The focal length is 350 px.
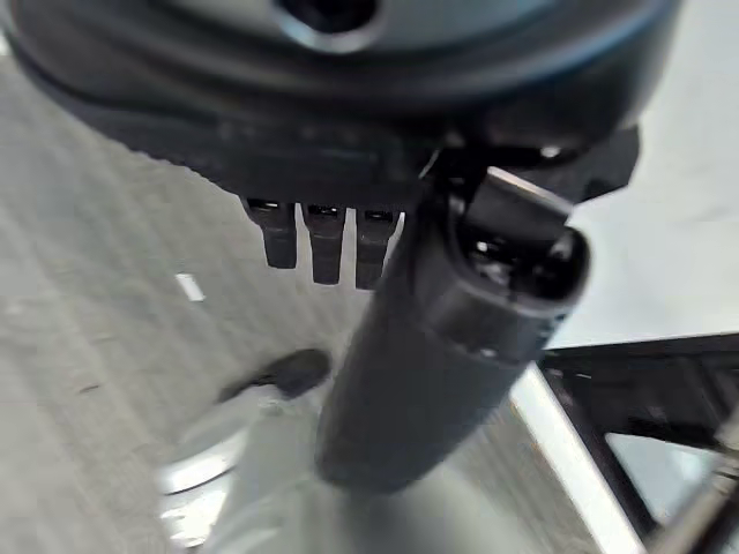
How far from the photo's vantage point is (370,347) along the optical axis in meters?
0.08

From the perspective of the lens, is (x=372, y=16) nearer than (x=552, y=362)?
Yes

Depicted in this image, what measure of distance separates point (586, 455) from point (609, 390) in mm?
213

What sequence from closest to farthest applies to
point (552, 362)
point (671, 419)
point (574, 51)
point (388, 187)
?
point (574, 51), point (388, 187), point (671, 419), point (552, 362)

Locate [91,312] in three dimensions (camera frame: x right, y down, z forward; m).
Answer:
(-0.446, 0.032, 0.530)

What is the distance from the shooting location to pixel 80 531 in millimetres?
502

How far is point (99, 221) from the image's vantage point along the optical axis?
0.55 meters

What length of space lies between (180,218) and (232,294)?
0.15 m

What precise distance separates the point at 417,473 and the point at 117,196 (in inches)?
26.13

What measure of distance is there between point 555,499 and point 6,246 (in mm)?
1020

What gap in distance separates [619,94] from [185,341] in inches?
24.93

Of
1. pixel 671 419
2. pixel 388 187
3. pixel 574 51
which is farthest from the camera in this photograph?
pixel 671 419

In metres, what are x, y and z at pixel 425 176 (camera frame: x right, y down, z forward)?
(0.007, -0.020, 0.060)

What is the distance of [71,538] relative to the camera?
49.8 cm

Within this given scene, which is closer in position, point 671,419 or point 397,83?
point 397,83

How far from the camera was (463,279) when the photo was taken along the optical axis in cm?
5.6

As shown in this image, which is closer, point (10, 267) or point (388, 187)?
point (388, 187)

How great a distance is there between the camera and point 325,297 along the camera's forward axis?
62.0 cm

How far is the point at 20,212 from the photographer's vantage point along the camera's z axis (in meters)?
0.52

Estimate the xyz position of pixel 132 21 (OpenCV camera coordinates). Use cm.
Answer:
(-3.1, -3.3, 4.2)

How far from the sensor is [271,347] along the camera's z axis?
0.59 meters

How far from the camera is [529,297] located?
55 millimetres

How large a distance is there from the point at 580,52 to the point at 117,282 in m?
0.67
